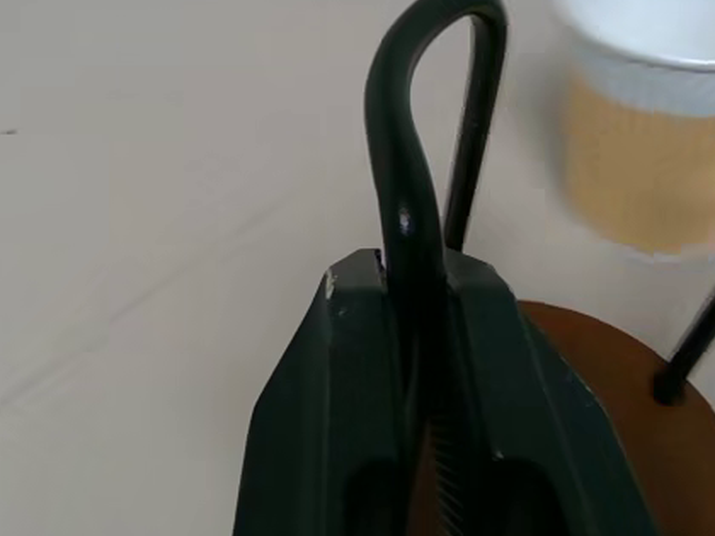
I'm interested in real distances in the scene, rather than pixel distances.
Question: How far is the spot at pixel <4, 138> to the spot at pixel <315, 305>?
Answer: approximately 31.1 cm

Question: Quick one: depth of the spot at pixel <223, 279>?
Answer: approximately 25.1 cm

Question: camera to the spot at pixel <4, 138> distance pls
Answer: approximately 32.6 cm

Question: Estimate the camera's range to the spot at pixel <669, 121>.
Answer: approximately 19.1 cm

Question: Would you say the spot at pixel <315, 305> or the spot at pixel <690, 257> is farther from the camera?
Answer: the spot at pixel <690, 257>

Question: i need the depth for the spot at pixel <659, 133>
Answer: approximately 19.6 cm

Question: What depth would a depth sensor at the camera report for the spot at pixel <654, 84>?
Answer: approximately 18.4 cm

